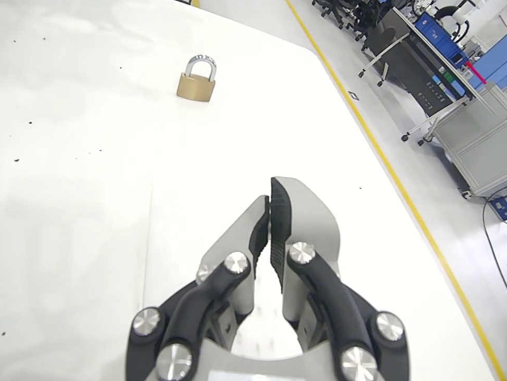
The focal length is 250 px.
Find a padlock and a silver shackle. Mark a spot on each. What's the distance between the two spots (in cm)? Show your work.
Padlock: at (192, 86), depth ≈ 32.2 cm
Silver shackle: at (194, 59), depth ≈ 30.0 cm
Gap in the image plane ≈ 2.5 cm
Depth gap = 32.2 − 30.0 = 2.2 cm
Distance = √(gap in the image plane² + depth gap²) = √(2.5² + 2.2²) = 3.3 cm
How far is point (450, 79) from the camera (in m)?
2.494
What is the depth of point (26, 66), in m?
0.251
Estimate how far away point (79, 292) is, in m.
0.174
